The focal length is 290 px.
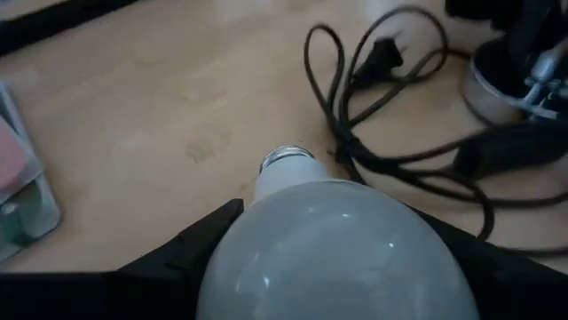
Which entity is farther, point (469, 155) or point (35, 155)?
point (35, 155)

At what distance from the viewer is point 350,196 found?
0.075 metres

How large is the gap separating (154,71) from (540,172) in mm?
304

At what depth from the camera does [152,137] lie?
217 mm

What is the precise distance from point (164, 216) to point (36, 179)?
91mm

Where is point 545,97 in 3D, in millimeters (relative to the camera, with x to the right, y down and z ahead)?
(155, -39, 170)

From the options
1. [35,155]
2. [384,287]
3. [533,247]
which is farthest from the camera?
[35,155]

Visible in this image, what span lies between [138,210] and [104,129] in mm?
85

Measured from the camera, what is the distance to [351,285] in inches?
2.47

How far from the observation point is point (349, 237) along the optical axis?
0.217 ft

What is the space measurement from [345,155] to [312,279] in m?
0.126

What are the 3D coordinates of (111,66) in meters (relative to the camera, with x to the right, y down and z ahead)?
(-0.167, -0.092, 0.271)

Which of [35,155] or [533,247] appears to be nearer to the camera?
[533,247]

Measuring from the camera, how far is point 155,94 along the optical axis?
0.244 meters

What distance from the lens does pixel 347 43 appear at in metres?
0.267

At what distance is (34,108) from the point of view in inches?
9.52

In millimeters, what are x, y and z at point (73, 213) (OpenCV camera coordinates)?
(-137, 33, 183)

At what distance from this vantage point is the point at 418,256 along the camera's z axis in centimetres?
6.6

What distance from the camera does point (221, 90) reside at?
0.242m

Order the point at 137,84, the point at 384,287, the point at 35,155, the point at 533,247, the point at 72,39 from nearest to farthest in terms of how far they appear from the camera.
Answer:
1. the point at 384,287
2. the point at 533,247
3. the point at 35,155
4. the point at 137,84
5. the point at 72,39

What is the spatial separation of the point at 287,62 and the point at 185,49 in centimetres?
10.4

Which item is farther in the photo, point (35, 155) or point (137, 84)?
point (137, 84)

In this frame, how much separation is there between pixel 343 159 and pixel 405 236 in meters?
0.117
